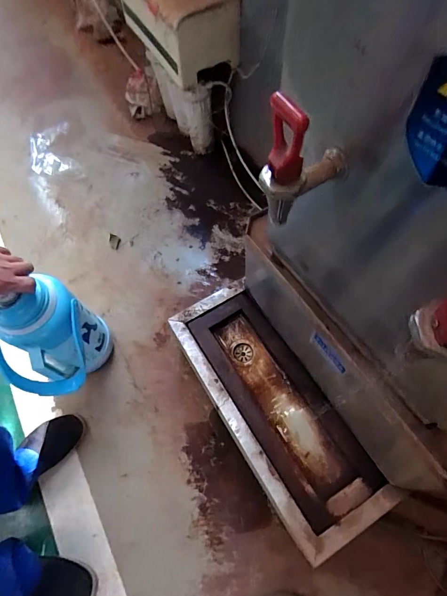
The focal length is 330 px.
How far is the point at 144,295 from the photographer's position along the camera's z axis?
39.11 inches

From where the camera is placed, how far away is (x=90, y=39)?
158.6 centimetres

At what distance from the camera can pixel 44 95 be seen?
144.2 centimetres

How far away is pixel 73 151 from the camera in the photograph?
3.997ft

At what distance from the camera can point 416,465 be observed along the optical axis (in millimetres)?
555

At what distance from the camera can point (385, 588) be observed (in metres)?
0.677

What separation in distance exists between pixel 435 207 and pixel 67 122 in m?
1.322

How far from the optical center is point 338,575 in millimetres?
693

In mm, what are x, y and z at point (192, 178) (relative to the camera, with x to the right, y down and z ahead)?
(-116, -445, 1236)

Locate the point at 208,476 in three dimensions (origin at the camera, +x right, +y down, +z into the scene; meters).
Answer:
(-0.036, 0.421, 0.786)

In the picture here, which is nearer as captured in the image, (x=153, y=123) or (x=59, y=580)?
(x=59, y=580)

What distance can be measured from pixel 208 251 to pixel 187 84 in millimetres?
495

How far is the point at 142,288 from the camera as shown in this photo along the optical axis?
3.280ft

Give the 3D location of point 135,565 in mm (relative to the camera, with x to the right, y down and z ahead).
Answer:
(-187, 571, 710)

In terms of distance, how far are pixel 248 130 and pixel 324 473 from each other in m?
1.046

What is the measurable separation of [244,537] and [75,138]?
1.441m

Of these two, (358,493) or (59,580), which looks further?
(59,580)

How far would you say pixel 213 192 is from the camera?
117.2cm

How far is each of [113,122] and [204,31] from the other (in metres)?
0.573

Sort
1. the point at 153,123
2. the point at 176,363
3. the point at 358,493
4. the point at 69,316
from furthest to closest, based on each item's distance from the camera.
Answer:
the point at 153,123 → the point at 176,363 → the point at 69,316 → the point at 358,493

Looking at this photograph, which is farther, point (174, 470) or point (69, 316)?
point (174, 470)

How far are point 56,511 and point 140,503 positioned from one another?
0.192 meters

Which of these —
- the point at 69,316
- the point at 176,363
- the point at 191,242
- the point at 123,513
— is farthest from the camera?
the point at 191,242
